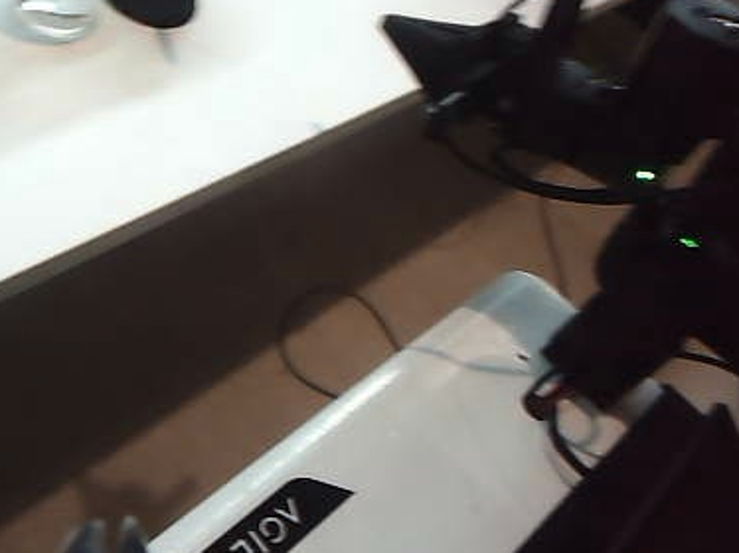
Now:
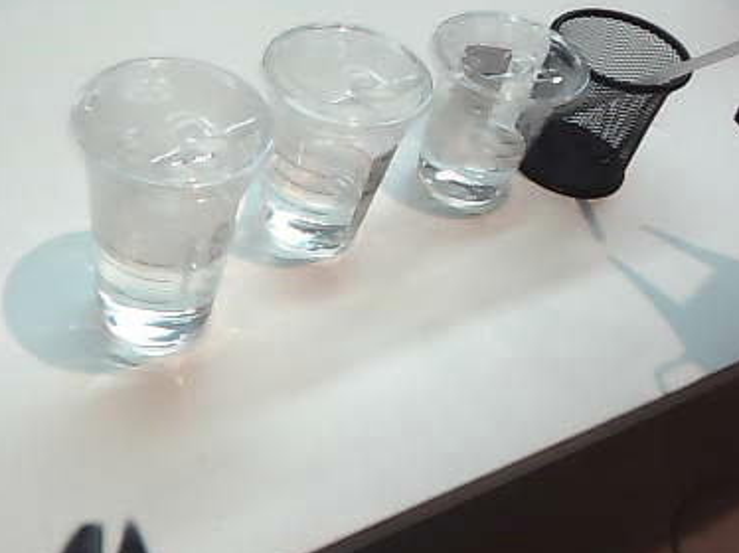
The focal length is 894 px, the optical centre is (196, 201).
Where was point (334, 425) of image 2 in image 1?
out of view
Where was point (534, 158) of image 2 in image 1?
out of view
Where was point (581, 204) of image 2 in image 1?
[159, 33]
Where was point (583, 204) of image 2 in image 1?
[161, 33]
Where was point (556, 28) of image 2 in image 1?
out of view
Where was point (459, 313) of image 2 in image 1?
[45, 126]
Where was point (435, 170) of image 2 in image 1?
[26, 0]
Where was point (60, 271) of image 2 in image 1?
out of view
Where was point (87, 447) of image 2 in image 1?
out of view
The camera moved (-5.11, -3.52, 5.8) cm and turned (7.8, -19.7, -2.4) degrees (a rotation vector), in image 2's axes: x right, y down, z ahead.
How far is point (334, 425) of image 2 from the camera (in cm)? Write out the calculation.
Same point in image 1: out of view, so can't triangulate
Depth ≈ 48.1 cm
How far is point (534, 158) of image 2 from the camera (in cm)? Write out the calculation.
Same point in image 1: out of view, so can't triangulate
Depth ≈ 64.1 cm
